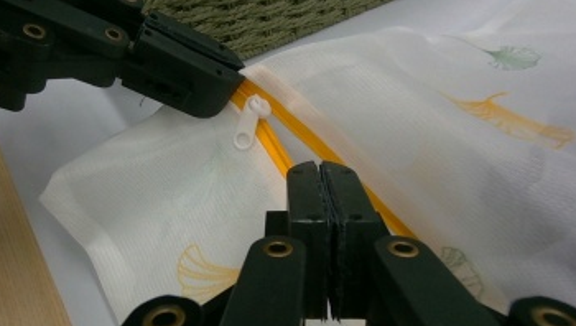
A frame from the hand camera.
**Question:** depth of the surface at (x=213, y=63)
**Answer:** 13.5 centimeters

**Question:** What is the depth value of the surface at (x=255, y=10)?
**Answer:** 23.1 centimeters

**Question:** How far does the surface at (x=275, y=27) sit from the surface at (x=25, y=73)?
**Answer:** 17.7 centimeters

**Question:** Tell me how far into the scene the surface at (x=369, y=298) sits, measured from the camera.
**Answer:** 7.5 centimeters

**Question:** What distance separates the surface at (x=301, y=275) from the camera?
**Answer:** 6.1 centimeters

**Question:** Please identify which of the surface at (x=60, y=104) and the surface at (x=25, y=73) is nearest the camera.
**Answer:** The surface at (x=25, y=73)

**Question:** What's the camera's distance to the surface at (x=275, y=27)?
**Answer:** 25.0 centimeters

